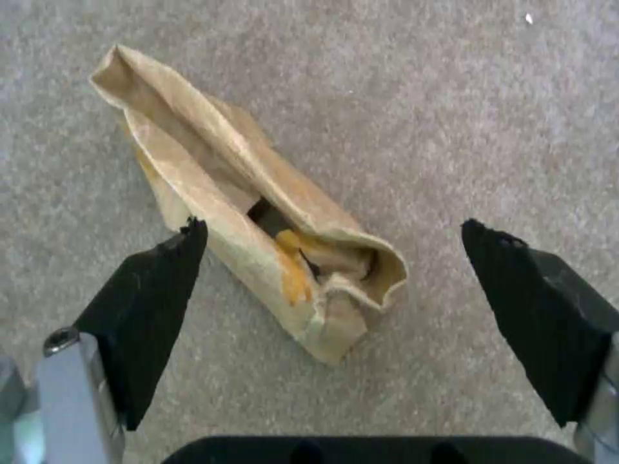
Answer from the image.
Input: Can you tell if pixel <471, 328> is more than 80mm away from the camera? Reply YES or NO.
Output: YES.
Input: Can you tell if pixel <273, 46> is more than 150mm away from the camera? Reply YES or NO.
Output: YES.
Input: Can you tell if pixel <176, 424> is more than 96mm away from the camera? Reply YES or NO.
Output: YES.
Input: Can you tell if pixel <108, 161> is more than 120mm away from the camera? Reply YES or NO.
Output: YES.
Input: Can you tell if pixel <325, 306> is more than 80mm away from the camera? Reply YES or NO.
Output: YES.
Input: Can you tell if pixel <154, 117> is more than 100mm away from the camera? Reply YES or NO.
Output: YES.
